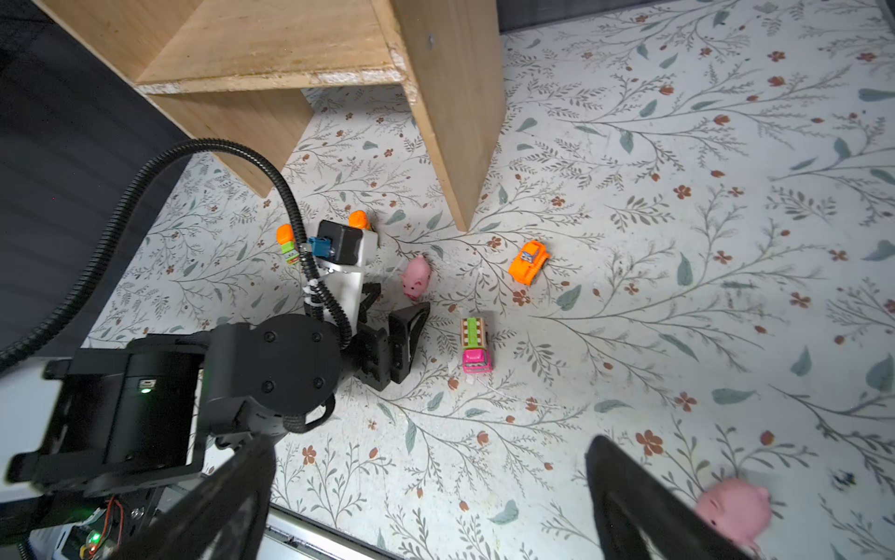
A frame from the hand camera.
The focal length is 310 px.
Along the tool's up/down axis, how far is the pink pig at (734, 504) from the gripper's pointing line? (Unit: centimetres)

down by 15.0 centimetres

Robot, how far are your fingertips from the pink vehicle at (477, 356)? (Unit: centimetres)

22.5 centimetres

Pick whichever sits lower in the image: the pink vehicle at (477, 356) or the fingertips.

the fingertips

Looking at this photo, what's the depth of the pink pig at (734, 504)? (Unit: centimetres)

22.2 centimetres

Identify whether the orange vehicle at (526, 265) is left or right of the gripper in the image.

right

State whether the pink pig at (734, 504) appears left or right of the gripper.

right

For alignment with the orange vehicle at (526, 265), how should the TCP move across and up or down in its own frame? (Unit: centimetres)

right by 10.7 centimetres, then down by 5.9 centimetres

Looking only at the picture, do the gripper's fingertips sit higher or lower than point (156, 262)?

lower

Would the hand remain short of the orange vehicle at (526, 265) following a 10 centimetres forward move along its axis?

yep

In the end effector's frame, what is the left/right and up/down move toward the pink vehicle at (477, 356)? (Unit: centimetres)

right by 4.8 centimetres, then down by 12.4 centimetres

